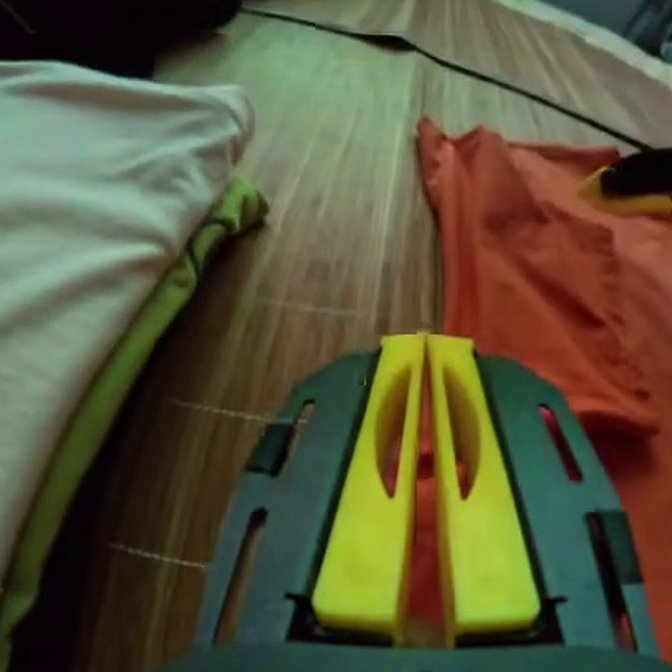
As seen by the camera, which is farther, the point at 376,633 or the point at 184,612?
the point at 184,612

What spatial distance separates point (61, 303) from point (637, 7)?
298.4 centimetres

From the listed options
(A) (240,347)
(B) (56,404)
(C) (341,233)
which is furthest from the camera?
(C) (341,233)

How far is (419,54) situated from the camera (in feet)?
2.067

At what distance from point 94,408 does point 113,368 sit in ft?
0.068

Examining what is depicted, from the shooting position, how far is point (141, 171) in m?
0.236

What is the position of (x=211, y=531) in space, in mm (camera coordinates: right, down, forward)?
(-68, 100, 218)

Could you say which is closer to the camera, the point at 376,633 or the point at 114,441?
the point at 376,633

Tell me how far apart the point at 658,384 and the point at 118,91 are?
1.573 feet

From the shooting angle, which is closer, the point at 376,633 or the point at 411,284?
the point at 376,633

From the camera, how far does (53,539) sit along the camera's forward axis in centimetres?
16.4

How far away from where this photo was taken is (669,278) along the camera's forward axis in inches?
16.60

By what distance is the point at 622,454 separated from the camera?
0.907 feet

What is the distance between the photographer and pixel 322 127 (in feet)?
1.479

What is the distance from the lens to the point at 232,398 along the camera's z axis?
26.6 centimetres

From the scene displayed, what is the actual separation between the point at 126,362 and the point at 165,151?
12.4 cm

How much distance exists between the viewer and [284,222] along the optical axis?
357 mm

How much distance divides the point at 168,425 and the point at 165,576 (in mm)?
83

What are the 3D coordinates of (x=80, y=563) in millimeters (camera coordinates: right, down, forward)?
(-134, 111, 193)

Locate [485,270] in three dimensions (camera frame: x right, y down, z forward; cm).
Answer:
(11.8, -5.4, 34.2)

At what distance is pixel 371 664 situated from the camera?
0.049m

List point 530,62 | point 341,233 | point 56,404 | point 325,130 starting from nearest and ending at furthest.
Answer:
point 56,404, point 341,233, point 325,130, point 530,62

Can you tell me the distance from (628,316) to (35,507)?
46.2 cm
